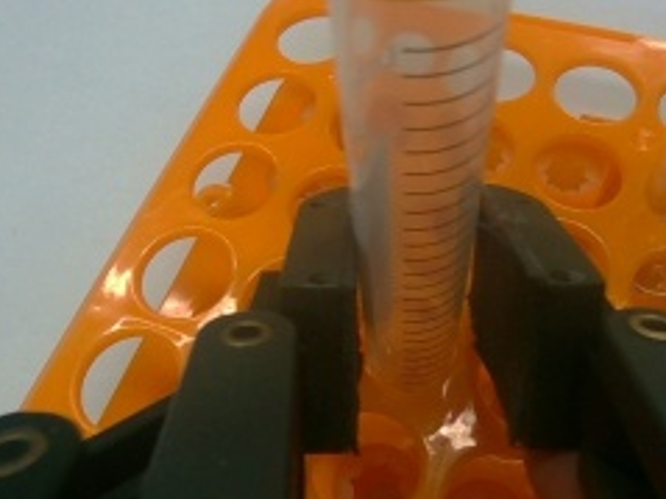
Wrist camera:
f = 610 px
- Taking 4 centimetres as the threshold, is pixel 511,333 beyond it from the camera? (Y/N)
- Y
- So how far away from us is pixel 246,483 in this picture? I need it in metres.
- Roughly 0.052 metres.
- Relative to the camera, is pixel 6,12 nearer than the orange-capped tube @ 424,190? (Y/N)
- N
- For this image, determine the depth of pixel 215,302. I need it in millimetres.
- Estimated at 116 millimetres.
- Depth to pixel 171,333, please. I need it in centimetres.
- Pixel 171,333 sits about 11.1 centimetres away.
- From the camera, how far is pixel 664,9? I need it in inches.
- It's about 8.0 inches away.
